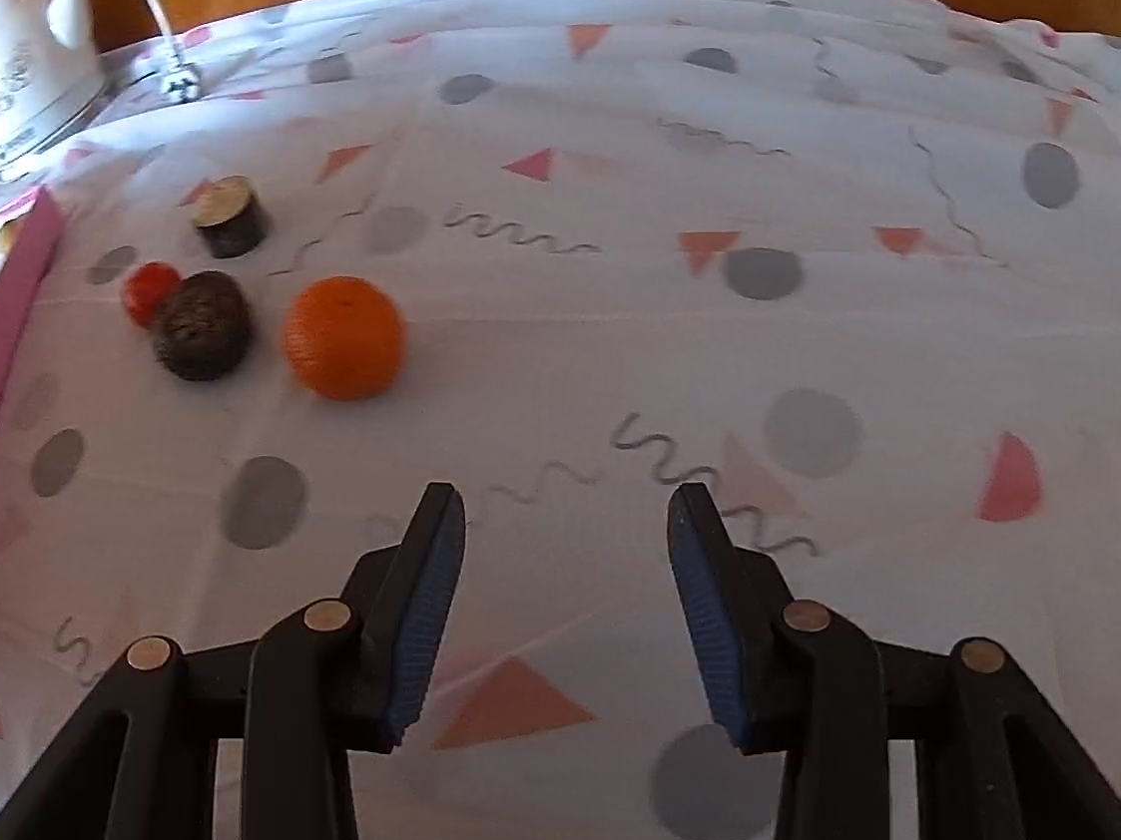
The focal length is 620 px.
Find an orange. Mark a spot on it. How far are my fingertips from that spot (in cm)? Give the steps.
Where the fingertips would meet: at (568, 503), depth ≈ 12.9 cm
Orange: at (341, 329), depth ≈ 17.0 cm
Ahead = object depth - fingertip depth = 17.0 - 12.9 = 4.1 cm
Right of the fingertips ≈ -6.5 cm
Down from the fingertips ≈ -3.8 cm
Distance = √(ahead² + right² + down²) = √(4.1² + (-6.5)² + (-3.8)²) = 8.6 cm
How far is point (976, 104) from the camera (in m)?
0.27
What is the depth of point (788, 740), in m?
0.06
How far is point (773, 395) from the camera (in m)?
0.18
